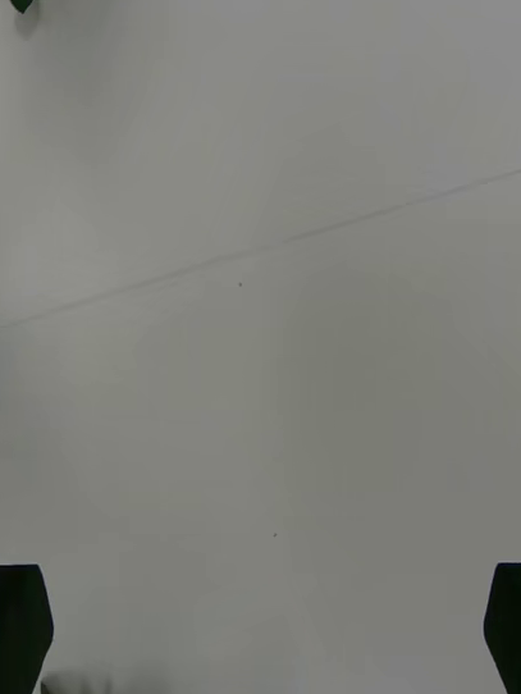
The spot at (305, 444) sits 324 mm from the camera.
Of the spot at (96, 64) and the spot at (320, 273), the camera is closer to the spot at (320, 273).
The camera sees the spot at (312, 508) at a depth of 317 mm.
